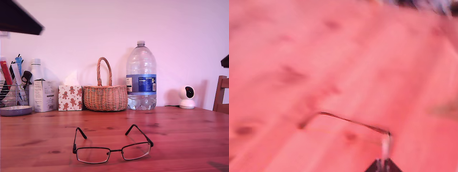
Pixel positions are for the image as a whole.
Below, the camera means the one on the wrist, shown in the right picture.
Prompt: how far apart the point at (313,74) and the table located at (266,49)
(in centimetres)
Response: 13.1

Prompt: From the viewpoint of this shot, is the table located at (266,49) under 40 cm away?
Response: No

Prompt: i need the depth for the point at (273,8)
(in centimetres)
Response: 71.8

